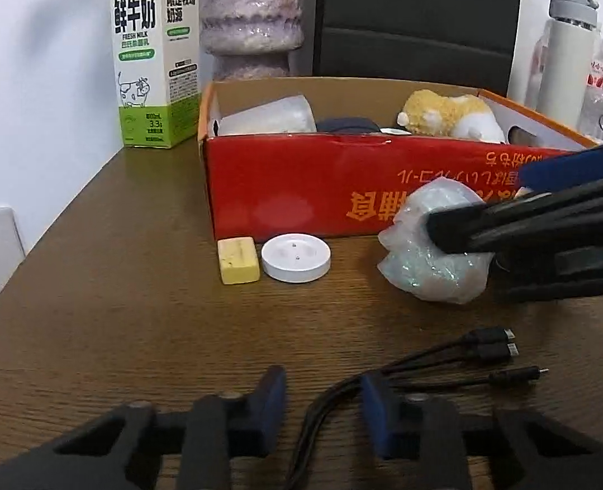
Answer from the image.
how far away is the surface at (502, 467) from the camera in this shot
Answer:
7.1cm.
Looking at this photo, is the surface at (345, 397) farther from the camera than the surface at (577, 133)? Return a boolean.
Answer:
False
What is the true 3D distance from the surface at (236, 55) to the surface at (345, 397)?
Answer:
41.9cm.
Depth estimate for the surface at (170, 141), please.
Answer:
42.2cm.
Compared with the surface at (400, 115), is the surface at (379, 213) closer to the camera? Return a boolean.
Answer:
True
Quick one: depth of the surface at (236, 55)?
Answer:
45.4cm.
